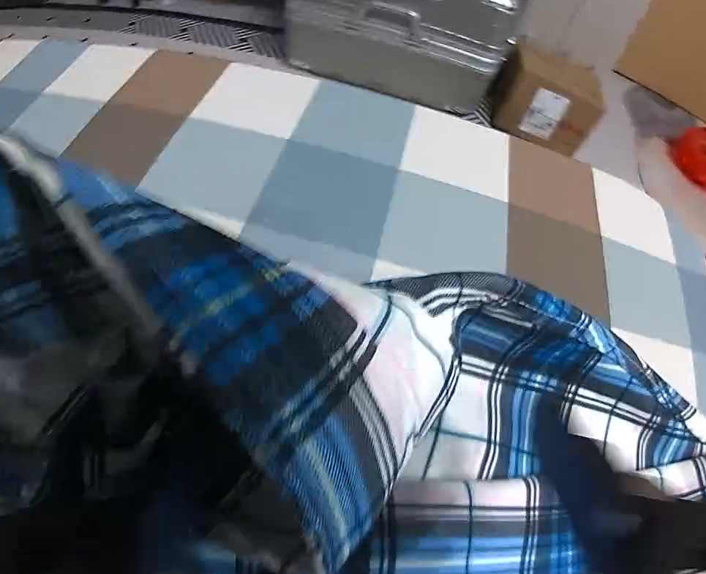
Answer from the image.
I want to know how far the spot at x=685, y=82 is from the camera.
1.105 meters.
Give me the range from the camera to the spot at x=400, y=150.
0.238 meters.
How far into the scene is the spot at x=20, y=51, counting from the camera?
0.250 meters.
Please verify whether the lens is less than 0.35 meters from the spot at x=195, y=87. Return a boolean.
True
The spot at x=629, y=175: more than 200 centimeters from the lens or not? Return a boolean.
False
